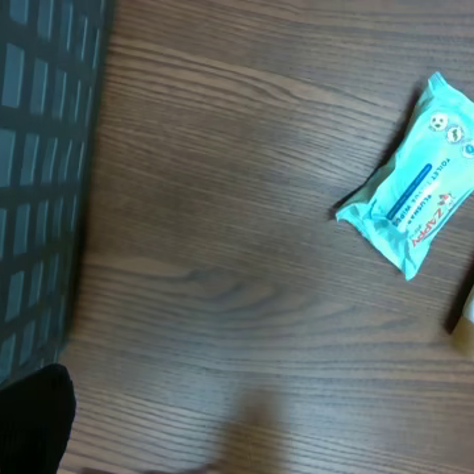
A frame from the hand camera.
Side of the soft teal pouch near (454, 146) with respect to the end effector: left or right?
Right

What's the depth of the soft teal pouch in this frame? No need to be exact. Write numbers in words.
Twelve inches

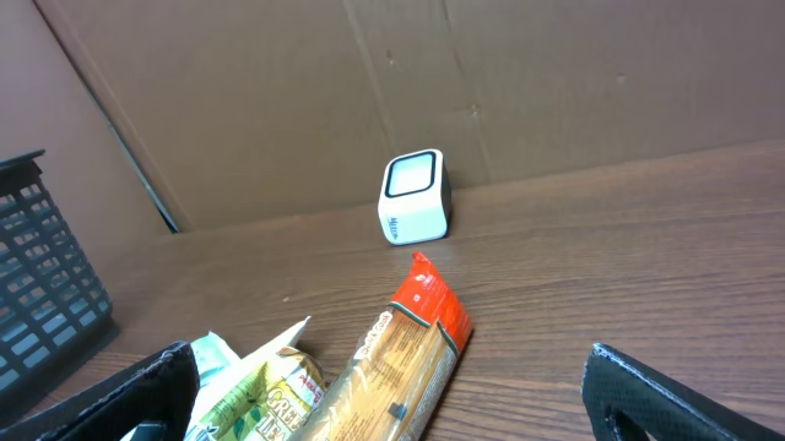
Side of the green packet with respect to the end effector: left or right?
Left

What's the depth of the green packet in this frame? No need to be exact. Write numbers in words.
Thirteen inches

